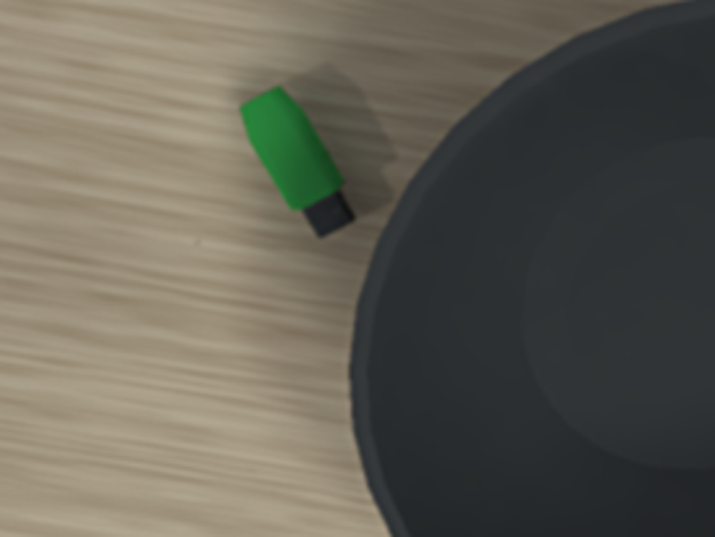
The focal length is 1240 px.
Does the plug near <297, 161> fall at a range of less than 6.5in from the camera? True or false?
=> false
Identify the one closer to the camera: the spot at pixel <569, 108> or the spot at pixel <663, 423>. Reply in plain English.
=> Between the spot at pixel <569, 108> and the spot at pixel <663, 423>, the one that comes first in depth is the spot at pixel <569, 108>.
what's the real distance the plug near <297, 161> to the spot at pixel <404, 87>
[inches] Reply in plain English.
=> The distance from the plug near <297, 161> to the spot at pixel <404, 87> is 0.9in.
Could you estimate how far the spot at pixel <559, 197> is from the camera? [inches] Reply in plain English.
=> The distance from the camera to the spot at pixel <559, 197> is 8.9in.
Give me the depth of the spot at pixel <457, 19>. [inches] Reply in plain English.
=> The spot at pixel <457, 19> is at a depth of 8.8in.
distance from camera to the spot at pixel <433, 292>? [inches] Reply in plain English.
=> The spot at pixel <433, 292> has a depth from the camera of 8.6in.
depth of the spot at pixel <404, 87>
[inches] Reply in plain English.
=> The camera is separated from the spot at pixel <404, 87> by 9.0in.
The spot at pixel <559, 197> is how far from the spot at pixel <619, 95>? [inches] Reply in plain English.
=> The distance of the spot at pixel <619, 95> from the spot at pixel <559, 197> is about 1.0in.
